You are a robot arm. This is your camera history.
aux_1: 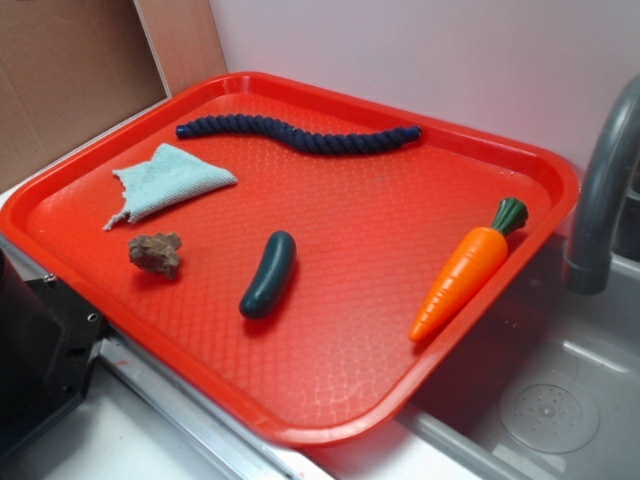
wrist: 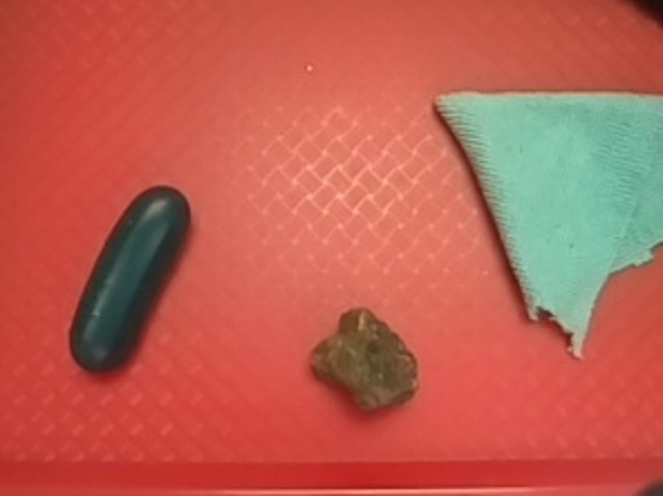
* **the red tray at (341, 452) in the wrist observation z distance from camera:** 28 centimeters
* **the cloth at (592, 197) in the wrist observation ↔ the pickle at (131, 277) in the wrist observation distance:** 18 centimeters
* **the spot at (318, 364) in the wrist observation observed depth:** 27 centimeters
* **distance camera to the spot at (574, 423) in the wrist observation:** 28 centimeters
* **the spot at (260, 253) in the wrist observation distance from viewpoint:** 29 centimeters
